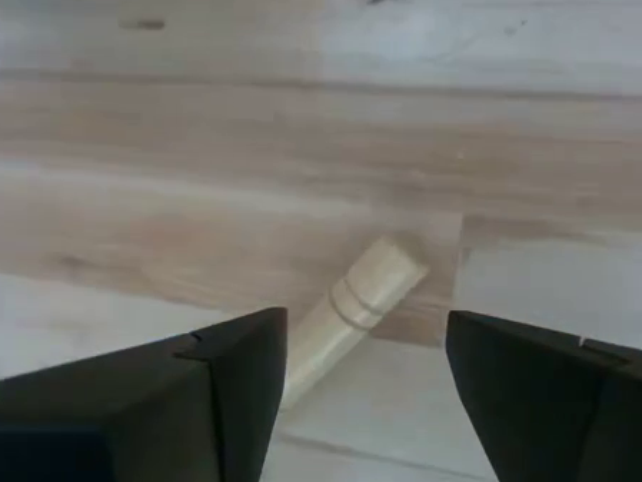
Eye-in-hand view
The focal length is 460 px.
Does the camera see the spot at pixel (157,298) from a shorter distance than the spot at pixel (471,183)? No.
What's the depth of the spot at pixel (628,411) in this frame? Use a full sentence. Measured from the camera, the spot at pixel (628,411) is 2.2 inches away.
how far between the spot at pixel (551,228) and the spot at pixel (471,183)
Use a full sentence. A straight line from the spot at pixel (551,228) to the spot at pixel (471,183) would be 1.0 inches long.
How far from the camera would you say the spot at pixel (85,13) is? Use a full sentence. The distance between the lens and the spot at pixel (85,13) is 6.3 inches.
